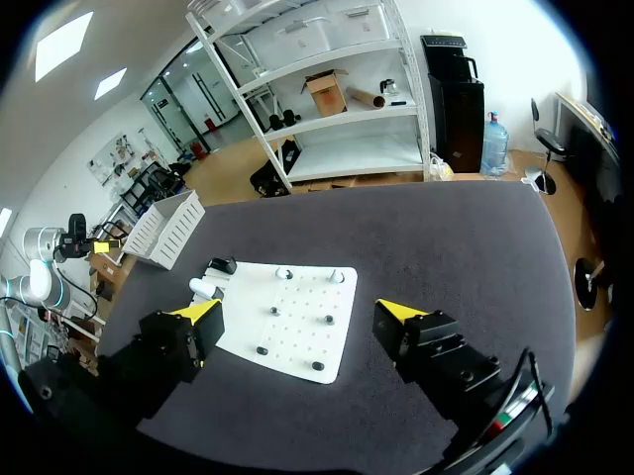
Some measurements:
If I drew a straight line from the case at [200, 287] to the surface at [243, 354], how long would it be? ~130 millimeters
Which one is more distant from the lens: the case at [200, 287] or the surface at [243, 354]? The case at [200, 287]
Kindly provide the distance between the surface at [267, 191] and the surface at [479, 238]. ~1730 millimeters
